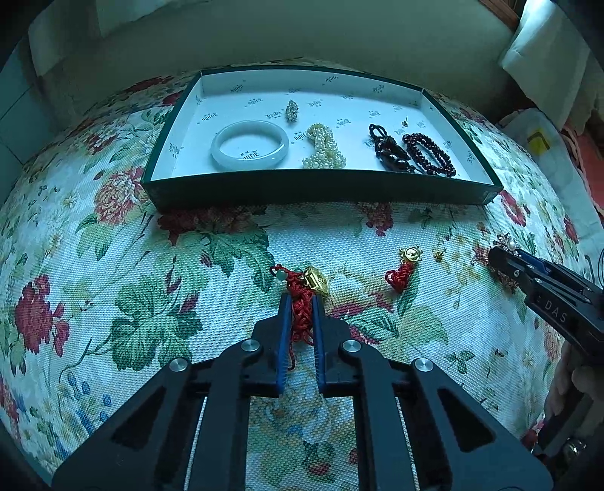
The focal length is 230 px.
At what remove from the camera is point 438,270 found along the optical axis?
0.155 metres

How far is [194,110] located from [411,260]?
0.270 m

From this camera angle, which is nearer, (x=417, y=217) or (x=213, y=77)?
(x=417, y=217)

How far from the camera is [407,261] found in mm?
151

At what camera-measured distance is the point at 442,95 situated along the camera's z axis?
1.380ft

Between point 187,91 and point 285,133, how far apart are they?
130mm

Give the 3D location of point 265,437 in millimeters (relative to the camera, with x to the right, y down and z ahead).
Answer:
(-20, 106, 94)

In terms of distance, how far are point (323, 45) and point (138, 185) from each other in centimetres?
47.3

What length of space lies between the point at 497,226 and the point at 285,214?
0.760 feet

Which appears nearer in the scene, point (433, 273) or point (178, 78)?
point (433, 273)

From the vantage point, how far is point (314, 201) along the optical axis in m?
0.171

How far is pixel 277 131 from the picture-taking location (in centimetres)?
19.5

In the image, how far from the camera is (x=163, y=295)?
0.412 feet

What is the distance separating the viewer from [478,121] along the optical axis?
38.5 cm

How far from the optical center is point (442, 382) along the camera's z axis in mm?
51

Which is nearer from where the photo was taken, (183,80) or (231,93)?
(231,93)

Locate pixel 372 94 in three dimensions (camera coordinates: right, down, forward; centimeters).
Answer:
(10.2, -21.6, 27.6)

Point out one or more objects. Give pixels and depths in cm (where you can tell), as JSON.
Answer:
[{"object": "red knotted cord charm", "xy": [300, 298]}, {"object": "floral tabletop", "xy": [113, 302], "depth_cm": 11.6}, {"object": "bangle", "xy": [250, 144]}]
